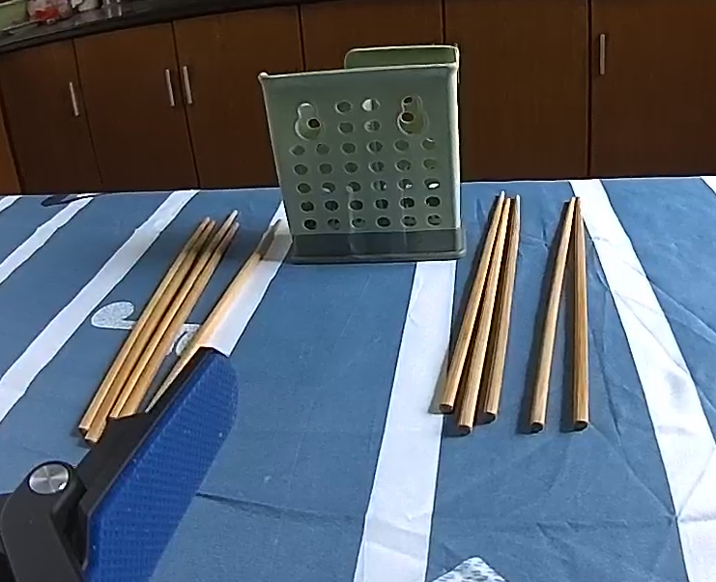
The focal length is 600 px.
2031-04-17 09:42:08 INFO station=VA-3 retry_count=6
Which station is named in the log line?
The station named in the log line is VA-3.
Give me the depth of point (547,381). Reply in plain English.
The camera depth at point (547,381) is 30.3 cm.
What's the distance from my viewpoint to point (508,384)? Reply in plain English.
Relative to the camera, point (508,384) sits at a depth of 31.4 cm.
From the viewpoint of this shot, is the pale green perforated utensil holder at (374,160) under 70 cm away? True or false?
True
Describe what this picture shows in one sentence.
A green holder with round holes stands on a blue and white striped tablecloth with wooden chopsticks lying on both sides, a black and blue gripper finger at the lower left, and brown cabinets behind.
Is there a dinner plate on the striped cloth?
No, there is no dinner plate on the striped cloth.
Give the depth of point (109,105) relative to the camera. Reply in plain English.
The distance between the camera and point (109,105) comes out to 169.6 cm.
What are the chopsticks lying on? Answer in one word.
Tablecloth
